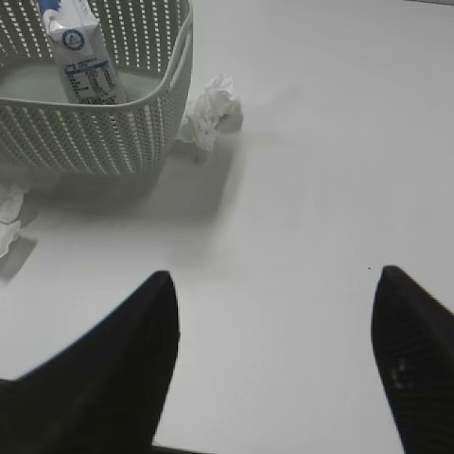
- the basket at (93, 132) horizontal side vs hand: left
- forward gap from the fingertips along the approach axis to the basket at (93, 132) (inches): 8.1
